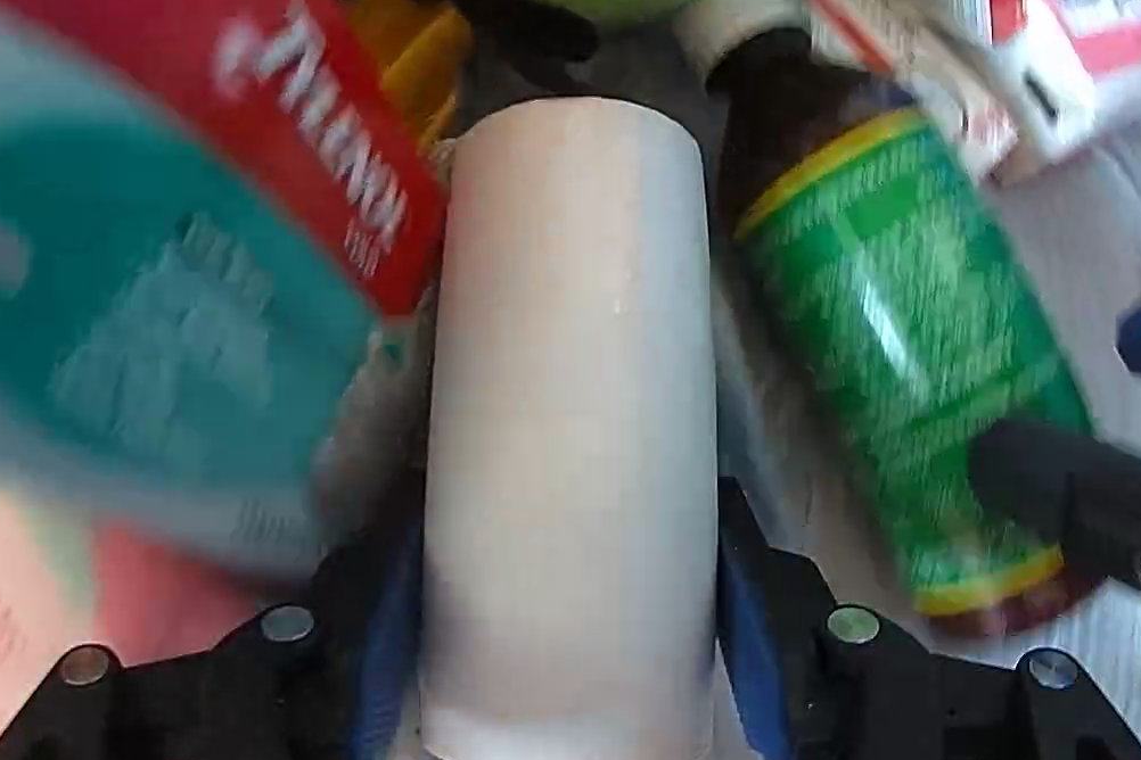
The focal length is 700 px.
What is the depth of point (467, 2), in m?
0.12
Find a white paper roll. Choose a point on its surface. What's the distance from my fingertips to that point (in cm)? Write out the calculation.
Where the fingertips would meet: pixel (559, 495), depth ≈ 13.1 cm
White paper roll: pixel (567, 650), depth ≈ 8.6 cm
Ahead = object depth - fingertip depth = 8.6 - 13.1 = -4.5 cm
Right of the fingertips ≈ 0.1 cm
Down from the fingertips ≈ 1.0 cm
Distance = √(ahead² + right² + down²) = √((-4.5)² + 0.1² + 1.0²) = 4.6 cm
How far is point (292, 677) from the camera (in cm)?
6.9
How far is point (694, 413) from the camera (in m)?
0.10
